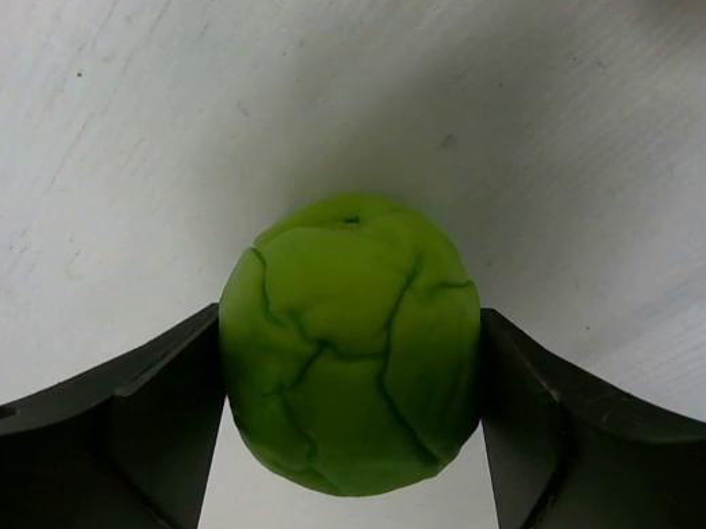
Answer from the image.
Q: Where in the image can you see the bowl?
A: no bowl in this image
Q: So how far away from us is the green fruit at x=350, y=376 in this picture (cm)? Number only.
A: 11.1
